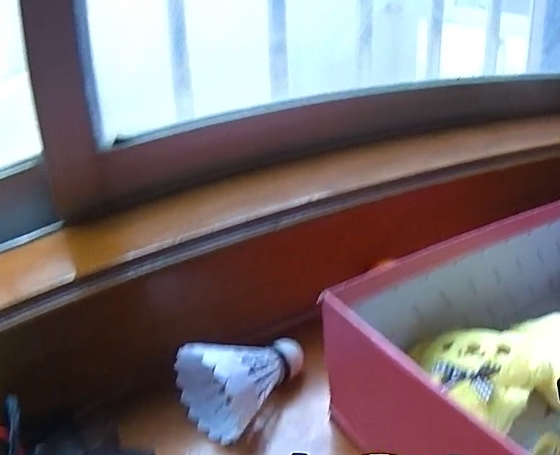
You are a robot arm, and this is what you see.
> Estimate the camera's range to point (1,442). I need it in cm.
29.8 cm
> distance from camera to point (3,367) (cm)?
32.7 cm
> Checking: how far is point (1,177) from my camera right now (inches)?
16.6 in
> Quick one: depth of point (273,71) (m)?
0.627 m
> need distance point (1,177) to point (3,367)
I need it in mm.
172 mm
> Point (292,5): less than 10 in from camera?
no
